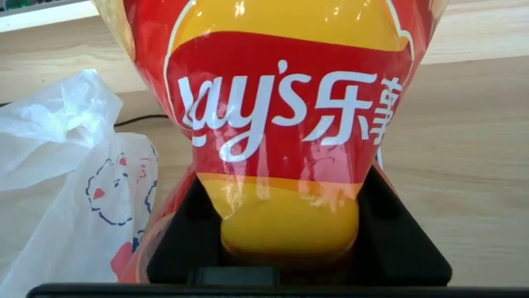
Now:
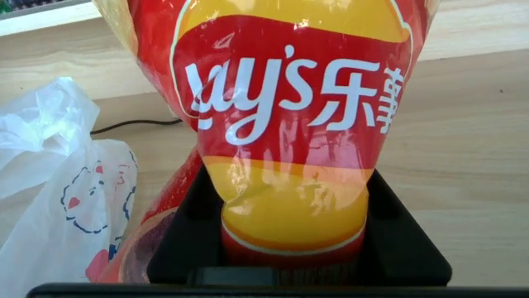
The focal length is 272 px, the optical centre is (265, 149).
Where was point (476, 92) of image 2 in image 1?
[507, 95]
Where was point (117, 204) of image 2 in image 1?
[140, 197]
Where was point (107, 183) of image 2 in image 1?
[130, 176]
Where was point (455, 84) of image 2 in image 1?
[484, 87]
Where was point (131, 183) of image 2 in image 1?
[152, 177]
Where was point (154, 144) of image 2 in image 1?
[173, 139]
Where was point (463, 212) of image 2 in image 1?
[497, 219]
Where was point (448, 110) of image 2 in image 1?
[477, 113]
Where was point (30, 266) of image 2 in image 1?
[57, 255]
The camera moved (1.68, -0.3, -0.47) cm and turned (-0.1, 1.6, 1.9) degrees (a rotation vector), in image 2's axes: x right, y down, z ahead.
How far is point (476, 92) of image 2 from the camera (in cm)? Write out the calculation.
Same point in image 1: (507, 95)
Lens distortion: small
Corrected for the turn = (507, 95) rotated by (0.1, -1.6, -1.9) degrees = (492, 88)
Disparity in x = 492 − 476 = 16 px
Pixels from centre = 492 − 265 = 227 px
Depth = (focal length × move right − pixels from centre × move ahead) / disparity = (272 × 1.68 − 227 × (-0.47)) / 16 = (456.96 − (-106.69)) / 16 = 563.65 / 16 = 35.2 cm
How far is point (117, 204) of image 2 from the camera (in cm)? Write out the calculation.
Same point in image 1: (140, 197)
Lens distortion: small
Corrected for the turn = (140, 197) rotated by (0.1, -1.6, -1.9) degrees = (132, 201)
Disparity in x = 132 − 117 = 15 px
Pixels from centre = 132 − 265 = -133 px
Depth = (focal length × move right − pixels from centre × move ahead) / disparity = (272 × 1.68 − (-133) × (-0.47)) / 15 = (456.96 − 62.51) / 15 = 394.45 / 15 = 26.3 cm
